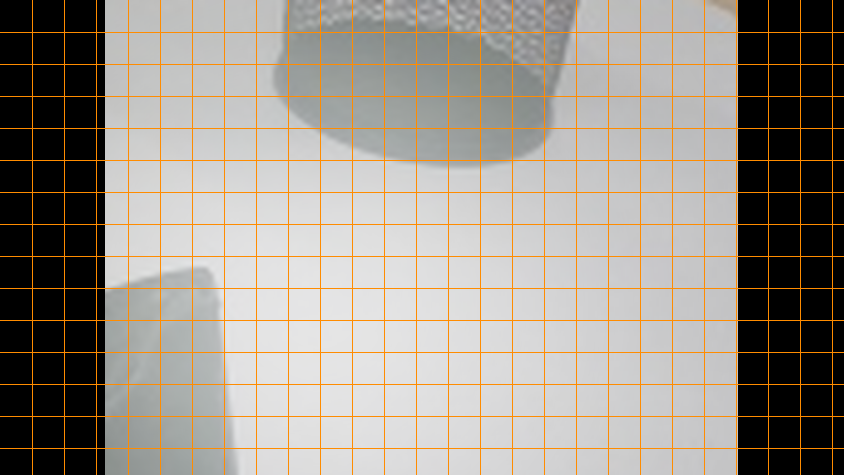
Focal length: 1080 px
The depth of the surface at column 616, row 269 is 27 centimeters.
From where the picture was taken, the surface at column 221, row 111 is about 31 centimeters away.
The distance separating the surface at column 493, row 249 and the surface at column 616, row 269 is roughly 3 centimeters.
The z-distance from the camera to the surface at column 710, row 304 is 26 centimeters.
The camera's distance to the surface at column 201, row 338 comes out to 9 centimeters.
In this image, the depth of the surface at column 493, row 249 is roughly 27 centimeters.
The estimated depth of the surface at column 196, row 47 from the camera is 34 centimeters.
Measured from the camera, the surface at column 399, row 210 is 28 centimeters away.
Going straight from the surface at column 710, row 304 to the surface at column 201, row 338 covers 20 centimeters.
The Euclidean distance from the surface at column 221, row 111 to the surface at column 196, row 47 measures 4 centimeters.
